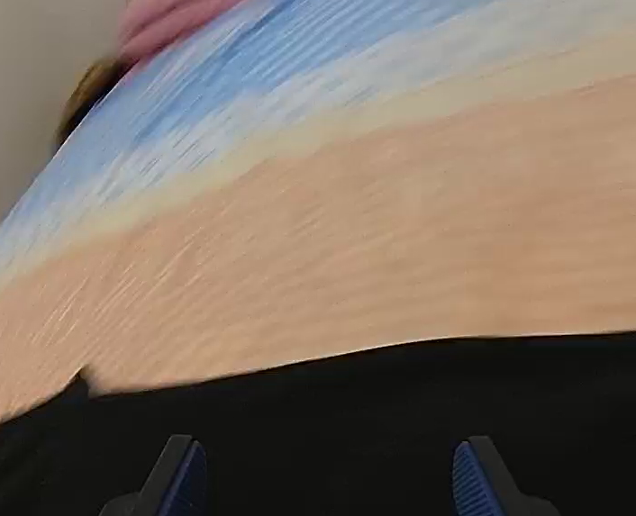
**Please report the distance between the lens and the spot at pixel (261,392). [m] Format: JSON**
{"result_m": 0.274}

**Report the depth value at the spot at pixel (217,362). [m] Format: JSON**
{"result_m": 0.340}

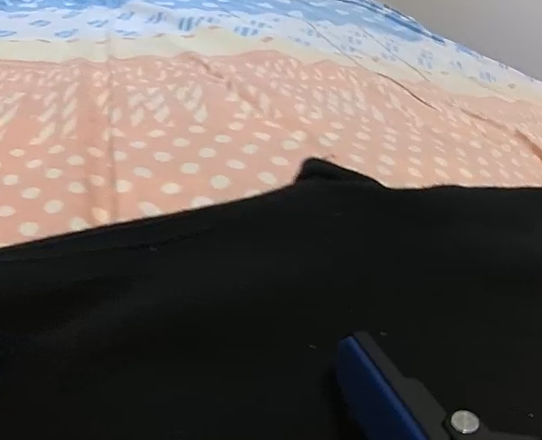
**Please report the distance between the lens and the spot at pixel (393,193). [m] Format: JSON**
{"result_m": 0.177}

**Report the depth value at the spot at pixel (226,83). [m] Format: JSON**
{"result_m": 0.310}

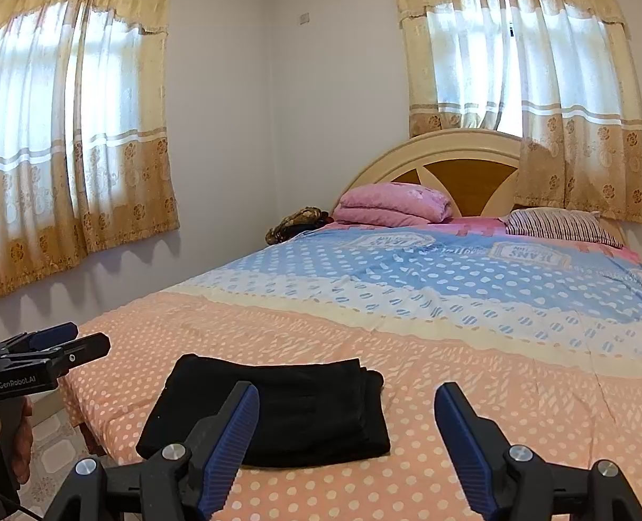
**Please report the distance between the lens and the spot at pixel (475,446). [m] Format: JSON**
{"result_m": 0.073}

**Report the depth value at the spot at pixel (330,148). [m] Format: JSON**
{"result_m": 2.252}

